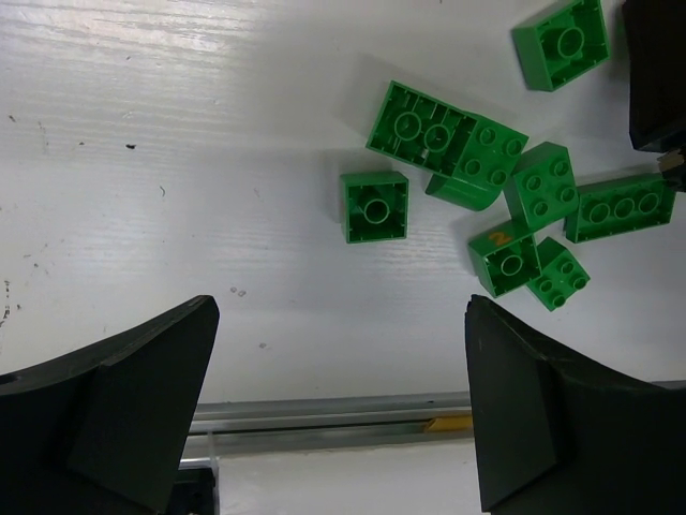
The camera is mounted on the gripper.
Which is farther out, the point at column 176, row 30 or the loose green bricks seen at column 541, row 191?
the loose green bricks seen at column 541, row 191
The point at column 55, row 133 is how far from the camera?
19.1 cm
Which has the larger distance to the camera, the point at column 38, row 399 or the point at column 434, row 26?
the point at column 434, row 26
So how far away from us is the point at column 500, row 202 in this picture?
24.4 cm
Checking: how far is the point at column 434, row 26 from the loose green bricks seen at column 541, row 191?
10.1 cm
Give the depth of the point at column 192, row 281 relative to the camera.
23.3 cm
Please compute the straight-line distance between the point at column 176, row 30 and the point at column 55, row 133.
7.3 cm
